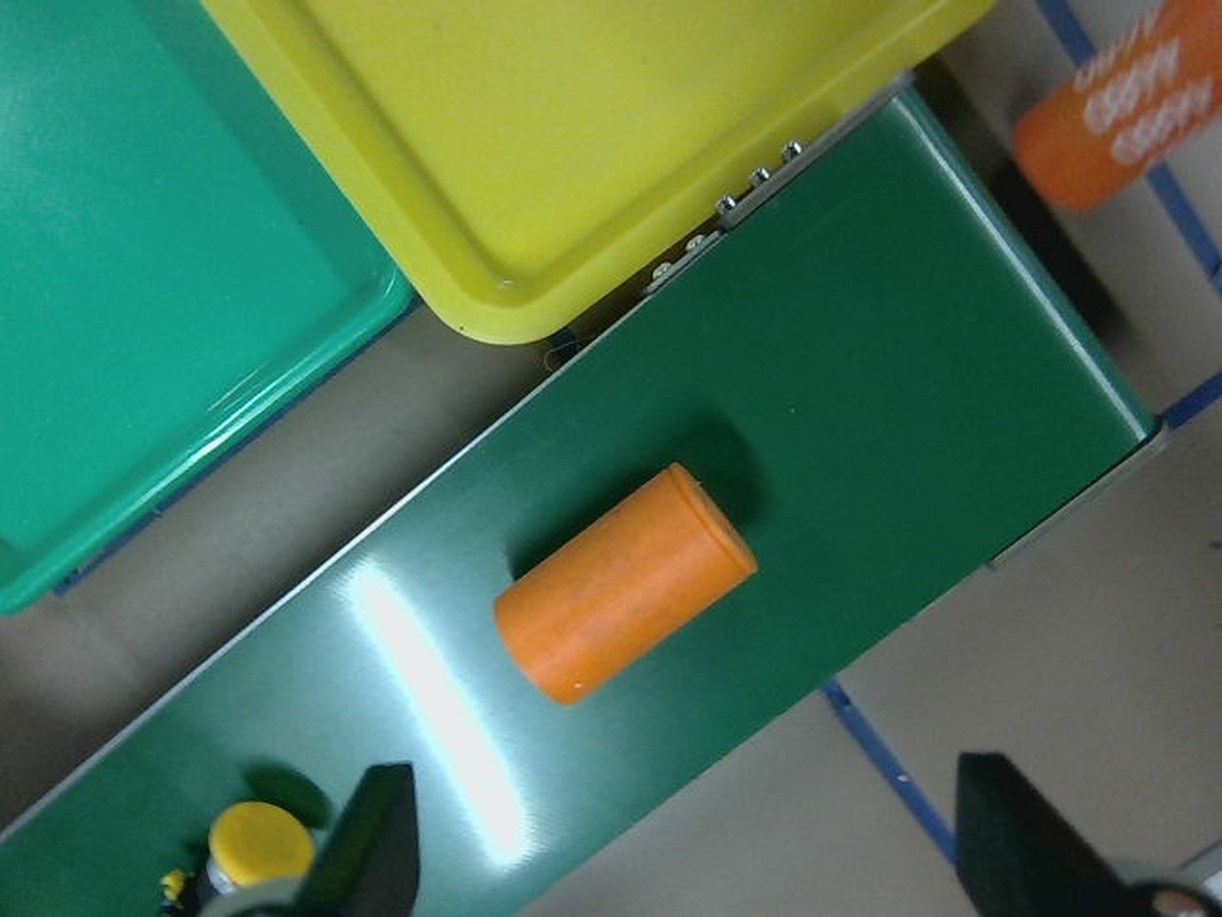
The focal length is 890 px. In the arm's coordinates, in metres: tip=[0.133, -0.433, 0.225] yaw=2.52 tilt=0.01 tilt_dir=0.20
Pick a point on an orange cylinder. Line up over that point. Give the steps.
Orange cylinder: pixel (663, 554)
Where the gripper would land: (654, 586)
Gap right in the image ≈ 0.002 m
Gap up in the image ≈ 0.010 m
Image right, in the arm's axes = (cos(yaw), sin(yaw)) = (cos(2.52), sin(2.52)) = (-0.813, 0.582)
Image up, in the arm's axes = (-sin(yaw), cos(yaw)) = (-0.582, -0.813)
Move = gap right × image right + gap up × image up = 0.002 × (-0.813, 0.582) + 0.010 × (-0.582, -0.813) = (-0.007, -0.007) m
Target = tip + move = (0.133, -0.433) + (-0.007, -0.007) = (0.126, -0.440) m
Distance to move = √((-0.007)² + (-0.007)²) = 0.010 m
Lined up to begin with (within 0.02 m)? 0.010 < 0.02, so yes
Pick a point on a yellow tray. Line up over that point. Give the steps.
Yellow tray: pixel (527, 148)
Where the gripper would land: (654, 586)
Gap right in the image ≈ -0.047 m
Gap up in the image ≈ 0.160 m
Image right, in the arm's axes = (cos(yaw), sin(yaw)) = (cos(2.52), sin(2.52)) = (-0.813, 0.582)
Image up, in the arm's axes = (-sin(yaw), cos(yaw)) = (-0.582, -0.813)
Move = gap right × image right + gap up × image up = -0.047 × (-0.813, 0.582) + 0.160 × (-0.582, -0.813) = (-0.055, -0.157) m
Target = tip + move = (0.133, -0.433) + (-0.055, -0.157) = (0.078, -0.590) m
Distance to move = √((-0.055)² + (-0.157)²) = 0.166 m
Lined up to begin with (within 0.02 m)? 0.166 ≥ 0.02, so no
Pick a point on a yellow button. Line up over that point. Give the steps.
Yellow button: pixel (256, 841)
Where the gripper would land: (654, 586)
Gap right in the image ≈ -0.148 m
Gap up in the image ≈ -0.100 m
Image right, in the arm's axes = (cos(yaw), sin(yaw)) = (cos(2.52), sin(2.52)) = (-0.813, 0.582)
Image up, in the arm's axes = (-sin(yaw), cos(yaw)) = (-0.582, -0.813)
Move = gap right × image right + gap up × image up = -0.148 × (-0.813, 0.582) + (-0.100) × (-0.582, -0.813) = (0.179, -0.005) m
Target = tip + move = (0.133, -0.433) + (0.179, -0.005) = (0.312, -0.438) m
Distance to move = √(0.179² + (-0.005)²) = 0.179 m
Lined up to begin with (within 0.02 m)? 0.179 ≥ 0.02, so no
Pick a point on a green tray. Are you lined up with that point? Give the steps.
Green tray: pixel (188, 272)
Where the gripper would land: (654, 586)
Gap right in the image ≈ -0.190 m
Gap up in the image ≈ 0.114 m
Image right, in the arm's axes = (cos(yaw), sin(yaw)) = (cos(2.52), sin(2.52)) = (-0.813, 0.582)
Image up, in the arm's axes = (-sin(yaw), cos(yaw)) = (-0.582, -0.813)
Move = gap right × image right + gap up × image up = -0.190 × (-0.813, 0.582) + 0.114 × (-0.582, -0.813) = (0.088, -0.203) m
Target = tip + move = (0.133, -0.433) + (0.088, -0.203) = (0.221, -0.636) m
Distance to move = √(0.088² + (-0.203)²) = 0.221 m
Lined up (within 0.02 m)? 0.221 ≥ 0.02, so no
